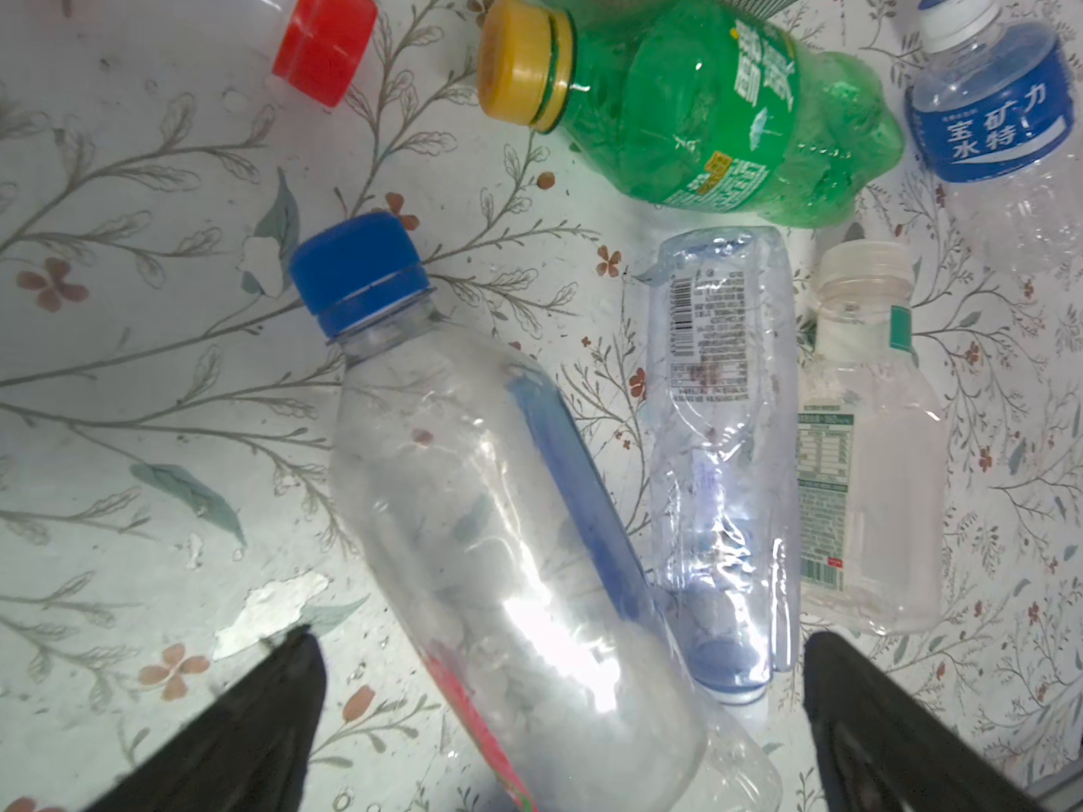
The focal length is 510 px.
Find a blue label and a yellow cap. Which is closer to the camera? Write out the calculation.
Blue label: pixel (987, 130), depth ≈ 25.7 cm
Yellow cap: pixel (514, 58), depth ≈ 13.9 cm
Compare the depths: 13.9 < 25.7
Closer to the camera: yellow cap
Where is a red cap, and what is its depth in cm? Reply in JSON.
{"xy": [325, 32], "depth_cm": 13.0}
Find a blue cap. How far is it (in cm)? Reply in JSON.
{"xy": [357, 268], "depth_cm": 12.0}
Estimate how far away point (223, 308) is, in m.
0.14
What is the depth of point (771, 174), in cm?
17.4
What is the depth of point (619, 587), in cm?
13.8
